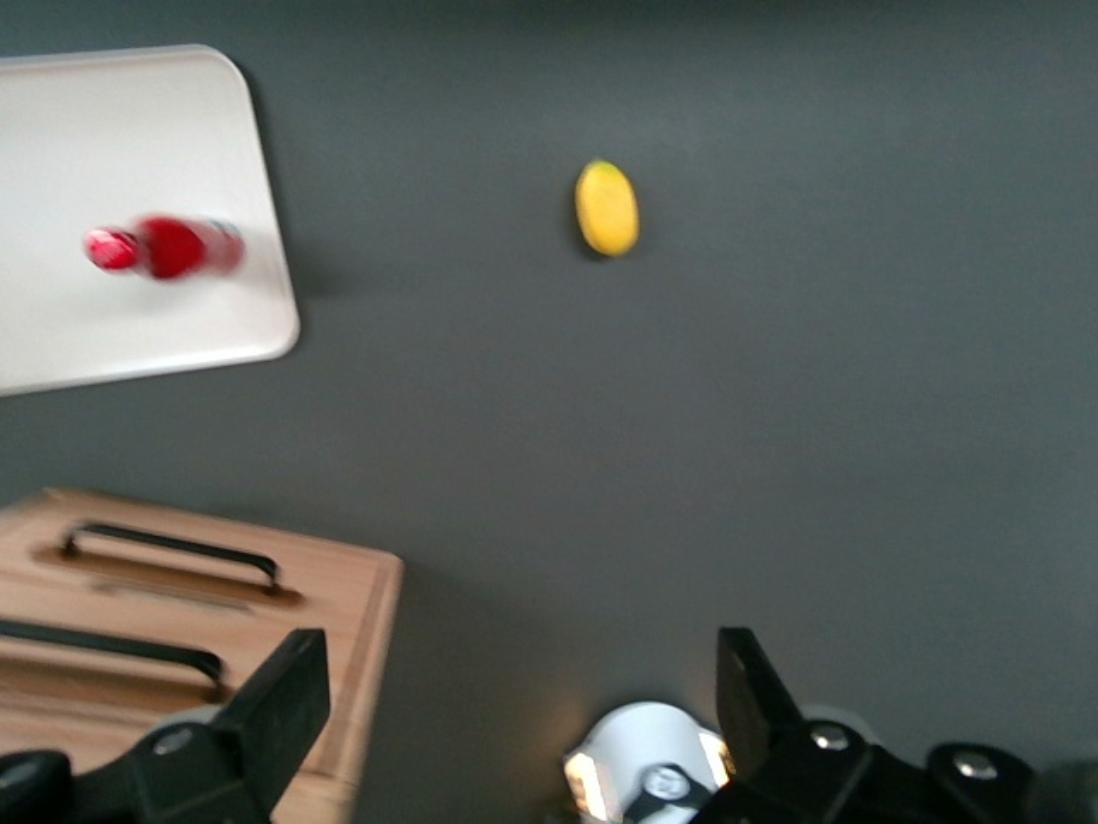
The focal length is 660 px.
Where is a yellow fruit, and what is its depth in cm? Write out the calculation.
Location: (608, 213)
Edges: (600, 159), (613, 255)
Size in the image = sqrt((613 - 600)^2 + (255 - 159)^2) = 97 px
Physical size ≈ 8.6 cm
Depth = focal length * physical size / size in the image = 660 * 8.6 / 97 = 58.5 cm
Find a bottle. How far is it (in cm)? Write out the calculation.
Location: (165, 248)
Edges: (163, 215), (163, 278)
Size in the image = 278 - 215 = 63 px
Physical size ≈ 4.5 cm
Depth = focal length * physical size / size in the image = 660 * 4.5 / 63 = 47.1 cm
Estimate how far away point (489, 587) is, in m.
0.71
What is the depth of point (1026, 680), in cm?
83.2
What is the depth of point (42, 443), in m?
0.61
